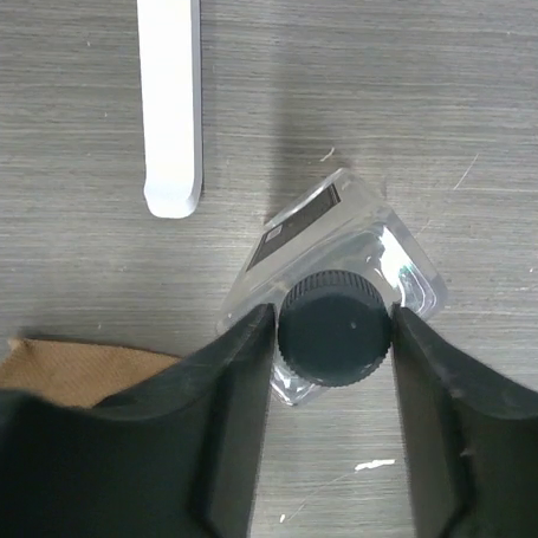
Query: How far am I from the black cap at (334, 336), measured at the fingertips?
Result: around 0.011m
